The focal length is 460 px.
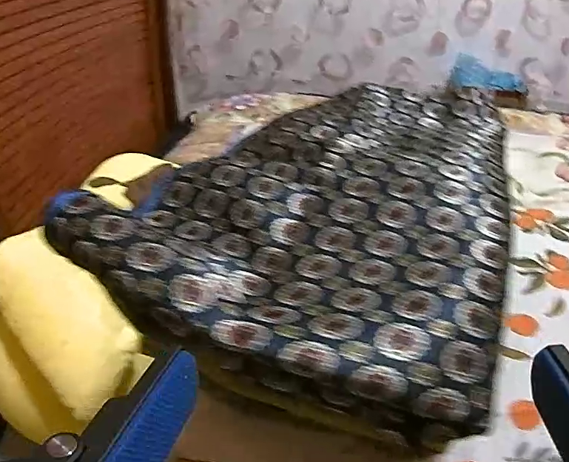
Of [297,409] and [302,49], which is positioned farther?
[302,49]

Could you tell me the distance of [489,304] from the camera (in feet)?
0.510

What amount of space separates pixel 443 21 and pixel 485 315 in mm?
1879

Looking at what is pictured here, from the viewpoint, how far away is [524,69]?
1.700 metres

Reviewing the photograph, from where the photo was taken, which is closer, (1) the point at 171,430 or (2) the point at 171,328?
(1) the point at 171,430

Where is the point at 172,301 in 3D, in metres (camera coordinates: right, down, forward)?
(-0.039, 0.024, 0.155)

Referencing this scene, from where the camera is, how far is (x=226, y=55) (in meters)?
1.949

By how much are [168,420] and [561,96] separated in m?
2.133

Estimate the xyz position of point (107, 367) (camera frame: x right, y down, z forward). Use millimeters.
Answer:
(-148, 109, 344)

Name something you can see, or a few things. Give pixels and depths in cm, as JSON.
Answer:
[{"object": "yellow plush toy", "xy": [42, 327], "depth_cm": 33.4}]

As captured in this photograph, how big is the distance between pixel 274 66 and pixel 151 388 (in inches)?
78.31

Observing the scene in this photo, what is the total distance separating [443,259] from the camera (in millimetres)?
173

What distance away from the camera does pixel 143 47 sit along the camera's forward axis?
1.012 metres

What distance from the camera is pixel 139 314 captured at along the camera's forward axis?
0.166 m

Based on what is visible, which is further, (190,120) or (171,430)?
(190,120)

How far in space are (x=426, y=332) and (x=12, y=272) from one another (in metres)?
0.354

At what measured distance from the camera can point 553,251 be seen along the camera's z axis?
0.285 meters

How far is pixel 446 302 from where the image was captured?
155 mm
